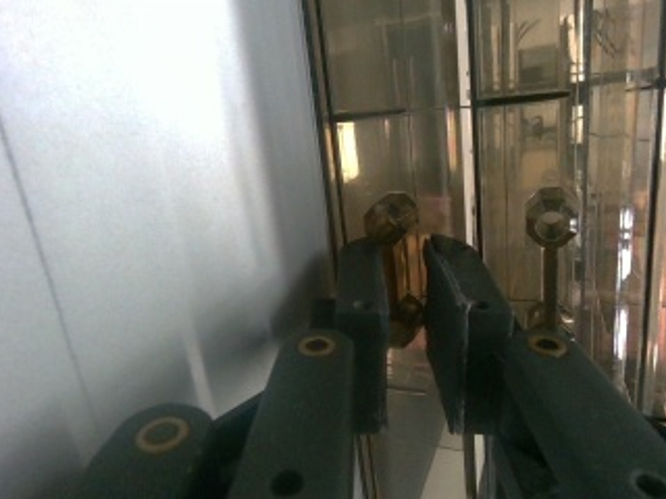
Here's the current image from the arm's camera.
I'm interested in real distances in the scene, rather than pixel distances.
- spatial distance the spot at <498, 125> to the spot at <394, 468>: 3 inches
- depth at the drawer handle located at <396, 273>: 4 inches
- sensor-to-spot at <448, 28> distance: 3 inches
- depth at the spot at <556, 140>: 3 inches
